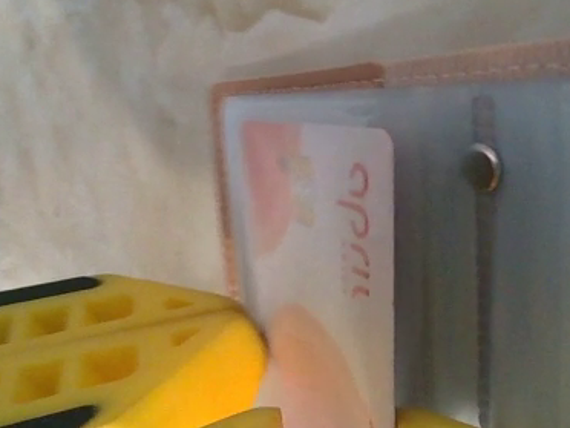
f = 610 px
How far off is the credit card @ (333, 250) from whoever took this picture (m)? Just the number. 0.10
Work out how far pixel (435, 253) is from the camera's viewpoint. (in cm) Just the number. 10
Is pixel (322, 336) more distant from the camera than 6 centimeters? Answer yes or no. yes
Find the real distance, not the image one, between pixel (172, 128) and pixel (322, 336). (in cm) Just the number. 9
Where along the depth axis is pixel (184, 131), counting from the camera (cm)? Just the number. 17
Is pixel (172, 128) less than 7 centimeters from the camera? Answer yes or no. no
